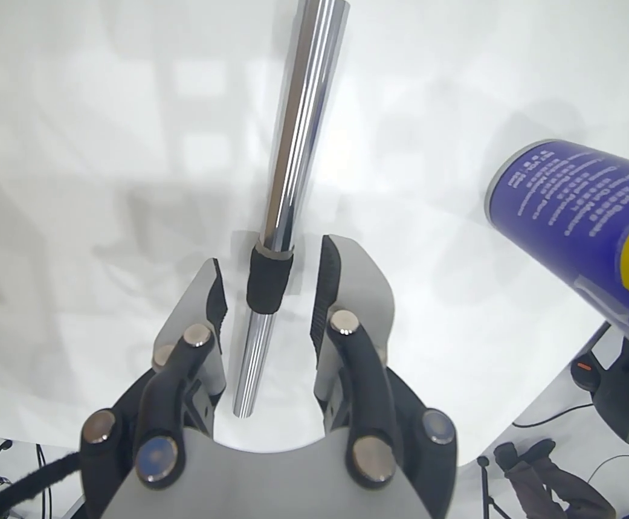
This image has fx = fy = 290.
If you measured straight from the spot at pixel (326,173) to the spot at pixel (420,35) with a ruler, what would you get? roughly 6.0 centimeters
From where this photo was taken, how far away is the spot at pixel (288,341)? roughly 18.3 centimeters
Out of the spot at pixel (326,173) and the spot at pixel (313,294), which is closer in? the spot at pixel (326,173)
Could you tell me how far apart the spot at pixel (313,294) and the spot at pixel (17,198) really are? roughly 15.3 centimeters
